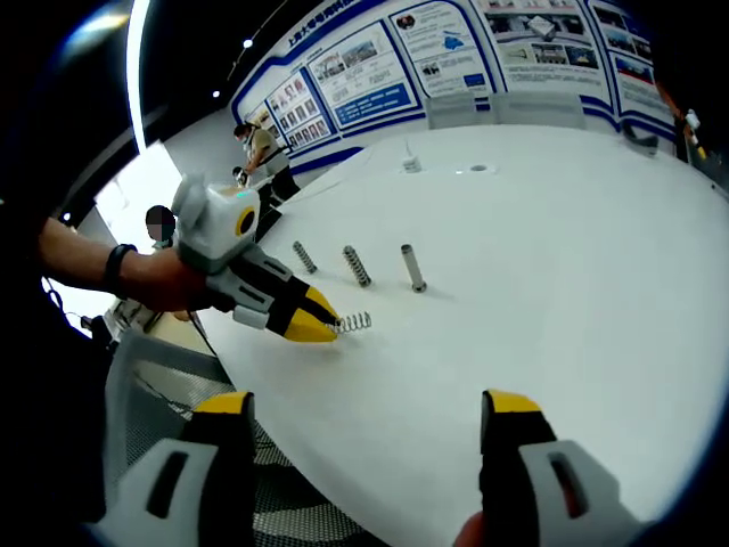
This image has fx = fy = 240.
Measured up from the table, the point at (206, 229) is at 17.2cm.
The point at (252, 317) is 9.2cm above the table.
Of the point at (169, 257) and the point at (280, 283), the point at (280, 283) is lower.
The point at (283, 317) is 7.3cm above the table.
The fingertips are 7.0cm off the table.
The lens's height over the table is 19.2cm.
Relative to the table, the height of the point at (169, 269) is 16.5cm.
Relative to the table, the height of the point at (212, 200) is 18.8cm.
